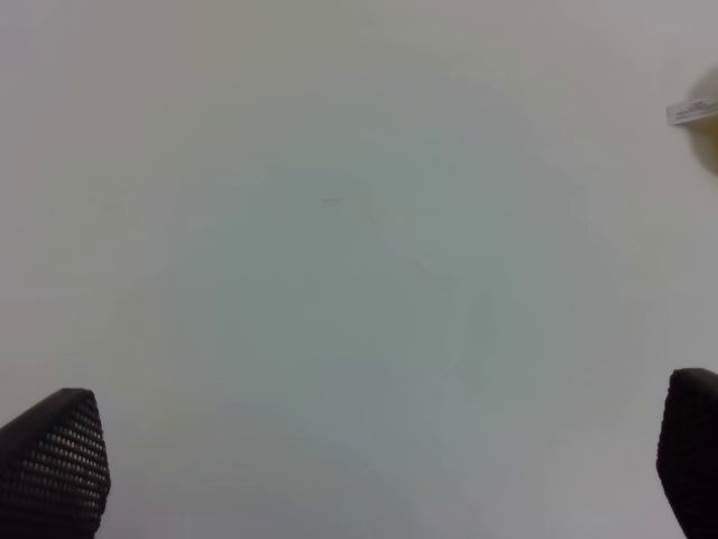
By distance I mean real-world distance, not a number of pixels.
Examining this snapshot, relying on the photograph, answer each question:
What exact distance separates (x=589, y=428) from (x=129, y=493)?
9.68 inches

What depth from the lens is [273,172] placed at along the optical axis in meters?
0.468

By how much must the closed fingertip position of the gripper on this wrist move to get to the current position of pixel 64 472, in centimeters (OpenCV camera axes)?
(-4.9, 0.3, -1.5)

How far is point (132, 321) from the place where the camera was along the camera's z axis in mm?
403

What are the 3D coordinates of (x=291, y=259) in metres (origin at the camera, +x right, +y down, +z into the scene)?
(-0.045, -0.007, 0.430)

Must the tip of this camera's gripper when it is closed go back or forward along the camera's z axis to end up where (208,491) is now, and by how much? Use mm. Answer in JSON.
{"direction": "forward", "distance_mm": 232}

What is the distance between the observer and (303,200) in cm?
45.6

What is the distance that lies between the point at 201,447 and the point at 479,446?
0.148m

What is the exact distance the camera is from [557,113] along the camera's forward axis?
505 mm

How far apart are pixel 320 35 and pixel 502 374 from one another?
0.308m

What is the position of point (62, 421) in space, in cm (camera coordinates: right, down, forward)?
(-4.5, 2.3, 10.4)

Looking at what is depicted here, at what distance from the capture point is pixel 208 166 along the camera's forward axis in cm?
46.8

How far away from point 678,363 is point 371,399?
180 millimetres

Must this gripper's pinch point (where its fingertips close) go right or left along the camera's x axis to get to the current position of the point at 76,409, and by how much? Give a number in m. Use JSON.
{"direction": "left", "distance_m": 0.049}

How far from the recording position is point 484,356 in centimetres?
39.9

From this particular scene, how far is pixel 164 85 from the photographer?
0.506 m

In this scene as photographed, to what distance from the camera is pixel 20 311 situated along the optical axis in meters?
0.404

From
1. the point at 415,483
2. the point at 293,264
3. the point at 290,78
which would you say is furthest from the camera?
the point at 290,78

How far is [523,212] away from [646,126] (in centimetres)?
12.8

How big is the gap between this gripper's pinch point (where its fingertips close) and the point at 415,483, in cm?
25.3

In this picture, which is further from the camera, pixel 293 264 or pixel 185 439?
pixel 293 264

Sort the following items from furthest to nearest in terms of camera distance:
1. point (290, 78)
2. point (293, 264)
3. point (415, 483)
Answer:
point (290, 78), point (293, 264), point (415, 483)

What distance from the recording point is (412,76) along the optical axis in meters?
0.521

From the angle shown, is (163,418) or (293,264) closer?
(163,418)

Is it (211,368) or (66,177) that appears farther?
(66,177)

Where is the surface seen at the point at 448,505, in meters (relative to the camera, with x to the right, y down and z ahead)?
(0.044, 0.120, 0.353)

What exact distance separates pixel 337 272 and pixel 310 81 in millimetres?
170
